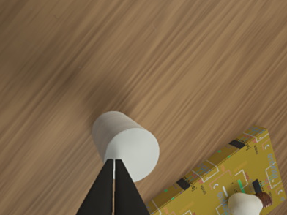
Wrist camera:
Which is the more distant of the bulb located at [248, 205] and the cylinder located at [125, 143]?
The bulb

Distance from the book located at [212, 188] to point [211, 140]? In cm, please.
5.9 centimetres

How far back from the lens is the book located at [212, 188]? In cm, please.
23.7 centimetres

Kindly provide the distance between the cylinder located at [125, 143] and the bulb located at [248, 205]. In cm, please.
18.3 centimetres

is point [78, 67] closer than 30 centimetres to the camera
True or false?
True

camera to point [255, 72] longer than camera to point [135, 175]? True or false?
True

More than 40 centimetres between the camera and point [211, 140]? True or false?
False

